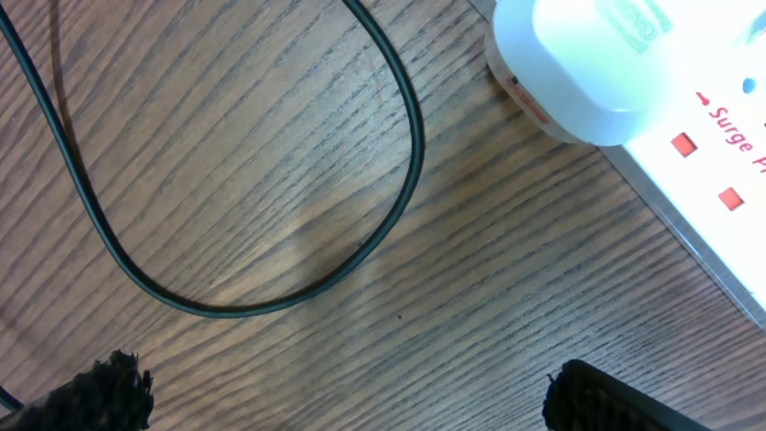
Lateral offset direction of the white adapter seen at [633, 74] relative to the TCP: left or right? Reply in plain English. With the gripper as reference, the white adapter seen at [633, 74] sits to the right.
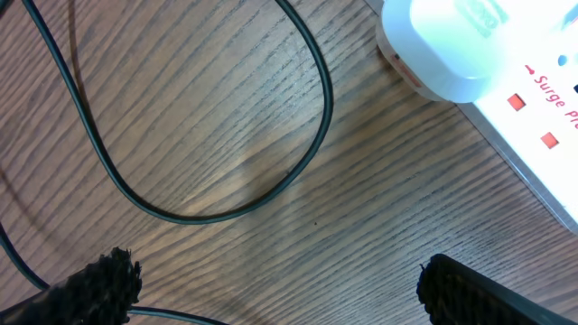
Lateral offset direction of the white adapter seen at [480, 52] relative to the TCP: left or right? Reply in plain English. With the gripper as reference, the white adapter seen at [480, 52] sits to the right.
